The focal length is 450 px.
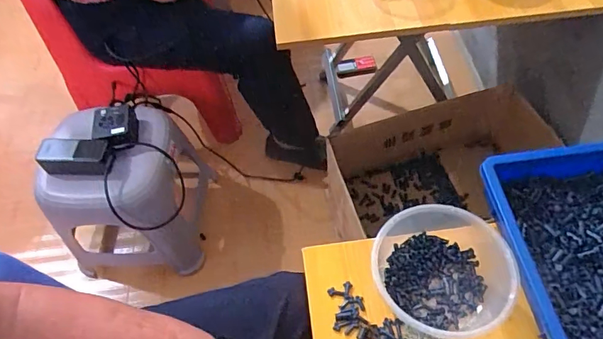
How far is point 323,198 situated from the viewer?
114.7cm

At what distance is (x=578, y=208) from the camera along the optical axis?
1.737 feet

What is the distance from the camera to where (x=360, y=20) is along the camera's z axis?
2.824ft

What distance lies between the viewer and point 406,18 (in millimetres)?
829

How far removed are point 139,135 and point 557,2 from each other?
0.840 m

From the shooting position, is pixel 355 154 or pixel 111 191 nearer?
pixel 111 191

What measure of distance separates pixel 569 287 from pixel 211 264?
0.840 meters

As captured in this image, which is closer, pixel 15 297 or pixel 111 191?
pixel 15 297

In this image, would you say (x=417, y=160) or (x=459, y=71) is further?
(x=459, y=71)

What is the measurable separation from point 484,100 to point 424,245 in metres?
0.693

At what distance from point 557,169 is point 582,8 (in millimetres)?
396

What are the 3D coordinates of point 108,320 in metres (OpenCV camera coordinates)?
(-0.158, 0.124, 0.367)

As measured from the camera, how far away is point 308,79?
1.414 metres

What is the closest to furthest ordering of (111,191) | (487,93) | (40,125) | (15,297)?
(15,297), (111,191), (487,93), (40,125)

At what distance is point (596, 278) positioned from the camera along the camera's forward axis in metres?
0.488

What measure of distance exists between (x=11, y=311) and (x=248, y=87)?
0.796 meters

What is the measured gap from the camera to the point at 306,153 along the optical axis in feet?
3.888

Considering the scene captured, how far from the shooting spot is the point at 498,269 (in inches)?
19.62

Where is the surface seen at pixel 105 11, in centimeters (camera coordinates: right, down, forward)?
(-41.4, -33.3, 94.3)

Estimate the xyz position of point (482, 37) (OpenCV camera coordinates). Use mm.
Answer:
(609, -446, 1508)

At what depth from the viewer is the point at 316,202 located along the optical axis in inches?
45.39

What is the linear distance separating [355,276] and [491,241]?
0.529 feet

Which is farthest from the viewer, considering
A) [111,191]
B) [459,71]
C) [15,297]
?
[459,71]
